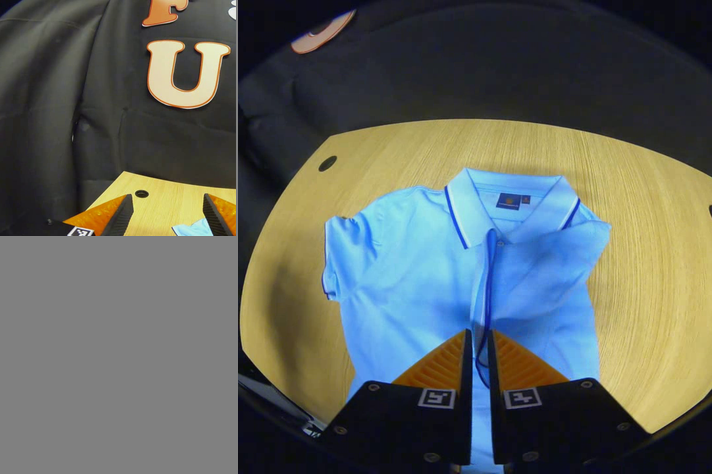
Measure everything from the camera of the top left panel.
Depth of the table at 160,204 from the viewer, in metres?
0.455 metres

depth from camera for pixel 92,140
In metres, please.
0.661 metres

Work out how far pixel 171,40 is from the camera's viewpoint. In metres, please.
0.497 metres

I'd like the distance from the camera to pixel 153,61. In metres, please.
0.556 metres

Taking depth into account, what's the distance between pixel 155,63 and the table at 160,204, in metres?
0.624 metres

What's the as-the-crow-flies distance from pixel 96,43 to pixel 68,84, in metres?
0.239 metres

